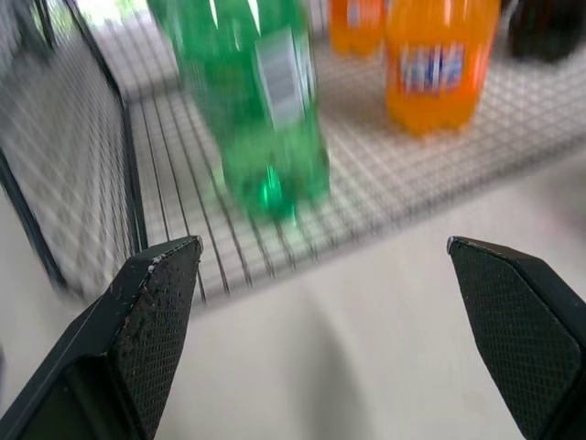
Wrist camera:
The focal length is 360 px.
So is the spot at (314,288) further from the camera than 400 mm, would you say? nope
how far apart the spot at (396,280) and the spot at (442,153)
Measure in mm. 105 mm
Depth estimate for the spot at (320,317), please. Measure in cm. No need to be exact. 17 cm
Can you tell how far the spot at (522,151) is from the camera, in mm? 222 mm
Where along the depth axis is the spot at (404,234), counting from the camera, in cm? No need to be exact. 19 cm
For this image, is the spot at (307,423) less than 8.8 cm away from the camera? nope
